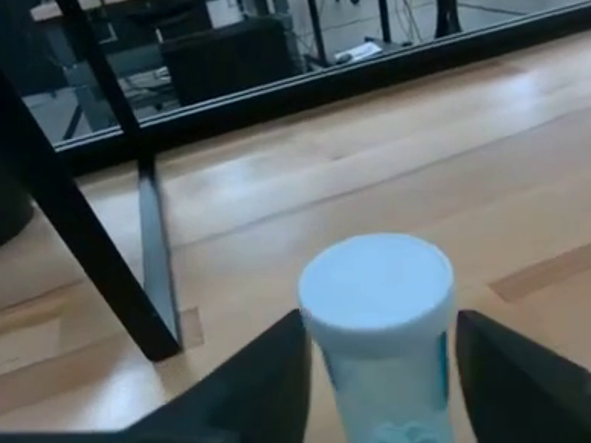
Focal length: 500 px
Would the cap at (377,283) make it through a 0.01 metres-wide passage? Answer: no
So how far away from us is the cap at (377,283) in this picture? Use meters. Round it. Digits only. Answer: 0.09
